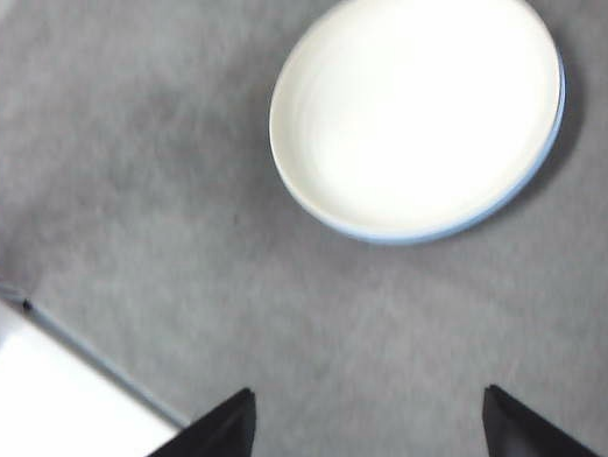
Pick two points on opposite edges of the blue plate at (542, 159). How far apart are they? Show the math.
Physical size ≈ 20.6 cm
Opposite edges: (269, 122), (560, 122)
Size in the image = 560 − 269 = 291 px
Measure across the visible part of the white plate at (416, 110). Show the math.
Physical size ≈ 20.6 cm
Opposite edges: (269, 122), (560, 122)
Size in the image = 560 − 269 = 291 px
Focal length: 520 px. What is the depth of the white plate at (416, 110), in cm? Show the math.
Distance from the camera = focal length × physical size ÷ size in the image = 520 × 20.6 ÷ 291 = 36.8 cm
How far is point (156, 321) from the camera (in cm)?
42.0
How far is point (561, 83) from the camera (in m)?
0.33
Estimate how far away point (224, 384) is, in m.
0.38
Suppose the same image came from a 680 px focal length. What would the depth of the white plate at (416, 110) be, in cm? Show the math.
Distance from the camera = focal length × physical size ÷ size in the image = 680 × 20.6 ÷ 291 = 48.1 cm
